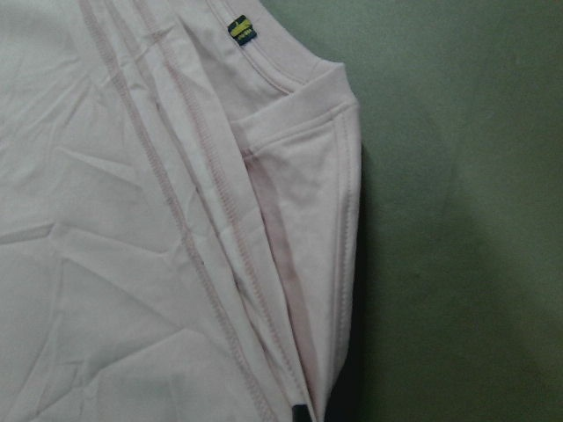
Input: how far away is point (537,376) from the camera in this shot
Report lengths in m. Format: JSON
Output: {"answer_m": 0.174}
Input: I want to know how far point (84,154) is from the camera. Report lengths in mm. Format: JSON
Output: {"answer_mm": 240}
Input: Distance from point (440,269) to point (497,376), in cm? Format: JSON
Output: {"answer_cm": 5.1}
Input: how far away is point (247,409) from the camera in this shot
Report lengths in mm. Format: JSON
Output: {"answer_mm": 188}
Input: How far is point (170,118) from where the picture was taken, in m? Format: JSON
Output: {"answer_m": 0.224}
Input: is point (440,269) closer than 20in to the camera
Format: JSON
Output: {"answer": true}
